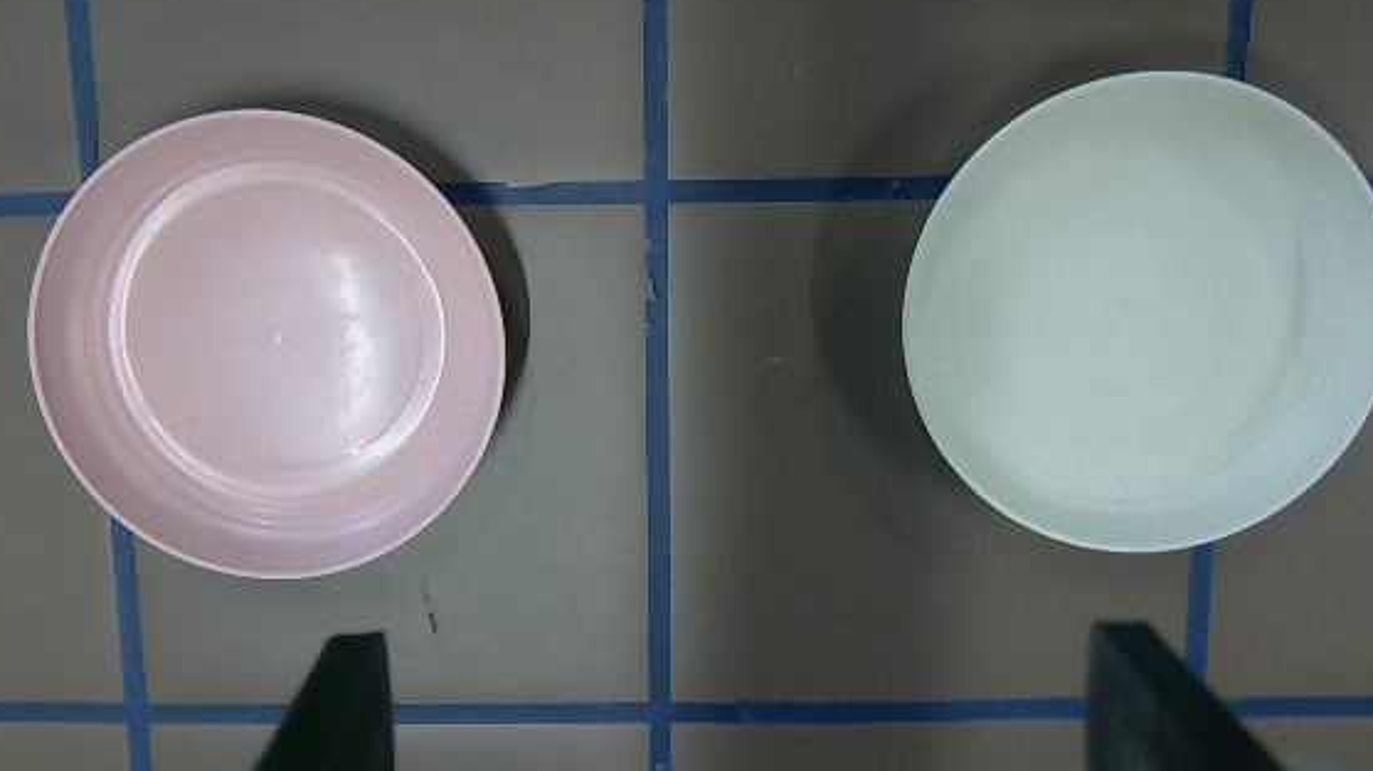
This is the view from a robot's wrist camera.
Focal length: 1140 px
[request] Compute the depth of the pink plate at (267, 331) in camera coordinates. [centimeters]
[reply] 49.7 cm
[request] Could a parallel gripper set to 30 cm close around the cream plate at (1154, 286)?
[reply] yes
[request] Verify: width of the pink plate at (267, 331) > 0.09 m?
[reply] yes
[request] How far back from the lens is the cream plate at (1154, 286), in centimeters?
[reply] 48.2 cm
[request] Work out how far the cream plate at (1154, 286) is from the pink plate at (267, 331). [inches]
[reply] 15.0 in
